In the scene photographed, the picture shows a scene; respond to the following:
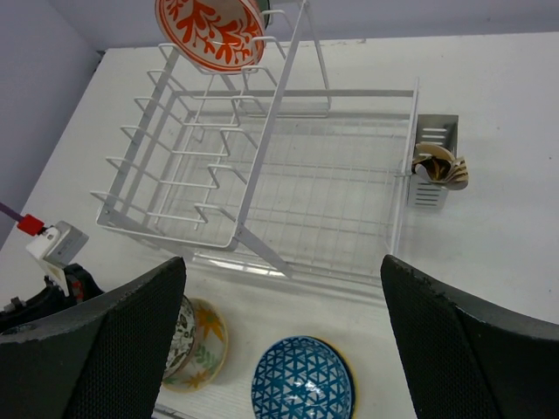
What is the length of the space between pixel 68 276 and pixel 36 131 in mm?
602

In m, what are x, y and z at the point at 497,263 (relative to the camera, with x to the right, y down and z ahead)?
(0.278, 0.064, 0.448)

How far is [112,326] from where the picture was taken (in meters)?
0.085

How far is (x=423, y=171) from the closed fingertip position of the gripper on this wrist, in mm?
237

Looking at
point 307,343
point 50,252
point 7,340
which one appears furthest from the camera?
point 307,343

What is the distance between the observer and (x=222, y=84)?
713 mm

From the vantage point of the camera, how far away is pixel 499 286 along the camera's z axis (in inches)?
17.22

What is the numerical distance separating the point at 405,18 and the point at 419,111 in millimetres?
197

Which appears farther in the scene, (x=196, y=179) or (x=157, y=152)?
(x=157, y=152)

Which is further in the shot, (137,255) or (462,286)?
(137,255)

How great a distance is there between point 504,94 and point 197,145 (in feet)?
1.755

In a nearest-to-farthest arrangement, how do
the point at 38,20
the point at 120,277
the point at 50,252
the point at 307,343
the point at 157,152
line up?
the point at 50,252
the point at 307,343
the point at 120,277
the point at 157,152
the point at 38,20

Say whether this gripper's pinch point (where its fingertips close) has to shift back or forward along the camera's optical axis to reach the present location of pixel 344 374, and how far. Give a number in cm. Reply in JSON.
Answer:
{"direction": "forward", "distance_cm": 20.9}

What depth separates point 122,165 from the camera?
0.355 m

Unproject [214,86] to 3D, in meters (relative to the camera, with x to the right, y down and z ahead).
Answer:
(-0.151, -0.269, 0.717)

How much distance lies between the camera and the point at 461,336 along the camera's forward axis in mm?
81

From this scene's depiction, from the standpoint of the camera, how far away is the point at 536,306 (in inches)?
16.48

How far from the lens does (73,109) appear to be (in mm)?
869

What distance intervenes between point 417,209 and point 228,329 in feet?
1.082

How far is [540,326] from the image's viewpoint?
7.5cm

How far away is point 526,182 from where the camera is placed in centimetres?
47.8

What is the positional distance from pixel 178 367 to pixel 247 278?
0.156m

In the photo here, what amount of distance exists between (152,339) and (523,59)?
2.242ft

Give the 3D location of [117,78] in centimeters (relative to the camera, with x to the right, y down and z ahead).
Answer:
(-40.6, -32.9, 81.6)

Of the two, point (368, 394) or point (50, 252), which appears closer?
point (50, 252)

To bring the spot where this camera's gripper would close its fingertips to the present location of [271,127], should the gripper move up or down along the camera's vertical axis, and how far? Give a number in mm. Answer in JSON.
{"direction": "up", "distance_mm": 103}

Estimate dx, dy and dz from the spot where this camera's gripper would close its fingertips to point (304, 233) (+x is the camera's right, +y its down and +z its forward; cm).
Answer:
(2.9, 1.1, 38.7)
